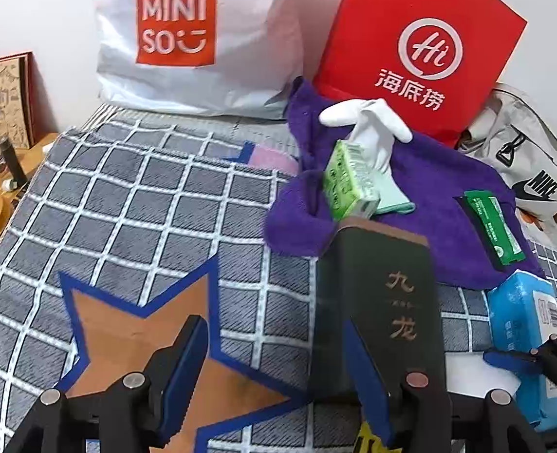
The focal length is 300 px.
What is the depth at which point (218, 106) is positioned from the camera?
1.008 ft

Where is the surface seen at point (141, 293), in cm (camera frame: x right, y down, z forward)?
(-10.0, 4.7, 19.7)

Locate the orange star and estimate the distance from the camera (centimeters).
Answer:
(134,338), 17.6 centimeters

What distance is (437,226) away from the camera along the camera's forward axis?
1.032 ft

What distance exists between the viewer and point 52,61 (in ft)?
1.289

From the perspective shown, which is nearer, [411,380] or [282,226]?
[411,380]

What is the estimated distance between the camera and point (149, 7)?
20.5 cm

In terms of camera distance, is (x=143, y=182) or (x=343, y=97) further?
(x=343, y=97)

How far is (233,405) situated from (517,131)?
1.715 ft

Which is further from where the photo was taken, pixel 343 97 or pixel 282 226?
pixel 343 97

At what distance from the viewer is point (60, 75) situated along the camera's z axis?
421mm

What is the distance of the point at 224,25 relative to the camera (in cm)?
21.9

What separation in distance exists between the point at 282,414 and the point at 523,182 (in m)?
0.503

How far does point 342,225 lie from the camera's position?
207mm

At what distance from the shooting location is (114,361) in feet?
0.534

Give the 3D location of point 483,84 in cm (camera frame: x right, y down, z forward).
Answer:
(27.4, -19.7, 30.0)

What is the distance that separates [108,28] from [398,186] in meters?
0.378

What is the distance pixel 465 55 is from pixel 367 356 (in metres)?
0.381
